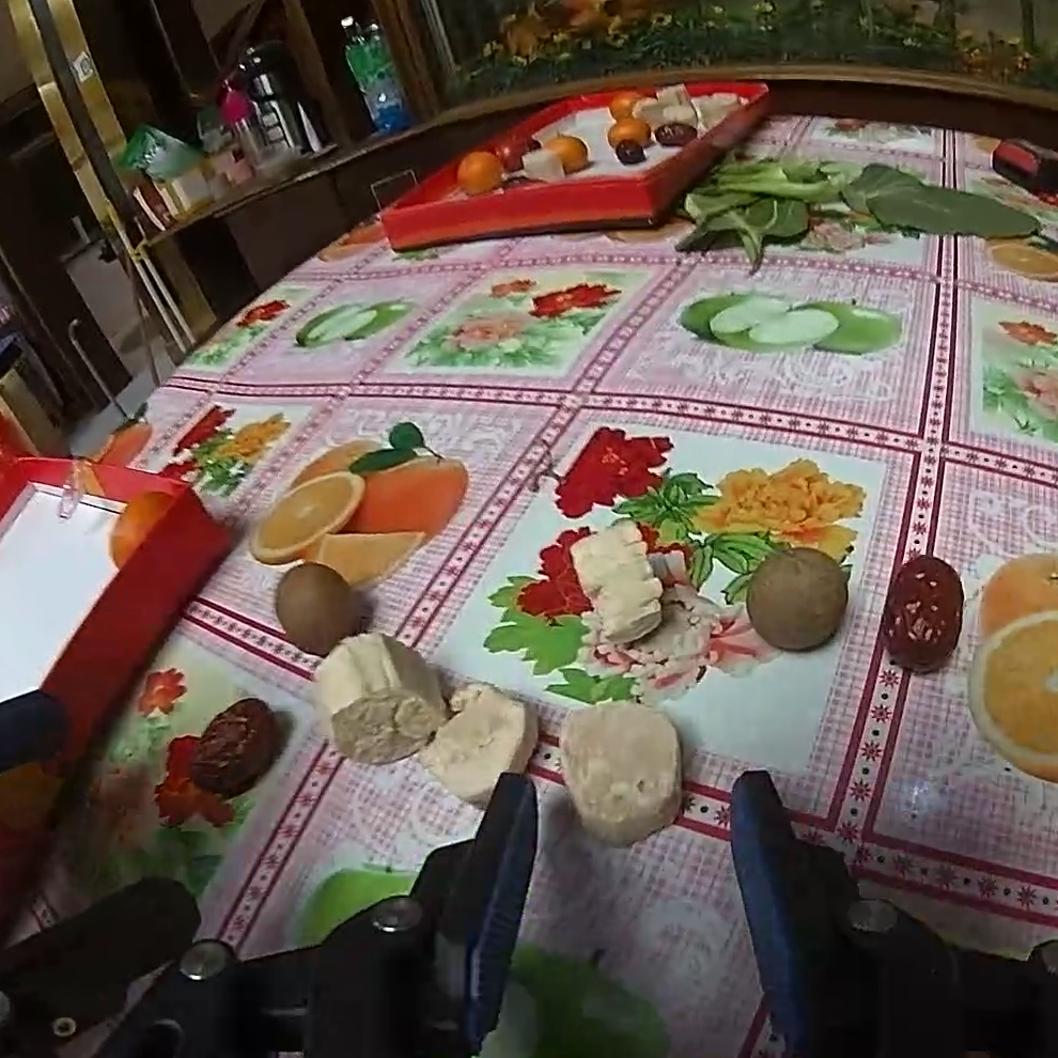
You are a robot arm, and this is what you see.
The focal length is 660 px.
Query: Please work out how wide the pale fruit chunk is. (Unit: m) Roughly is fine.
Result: Around 0.02 meters across.
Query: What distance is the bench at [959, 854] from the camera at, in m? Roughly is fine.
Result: About 0.11 meters.
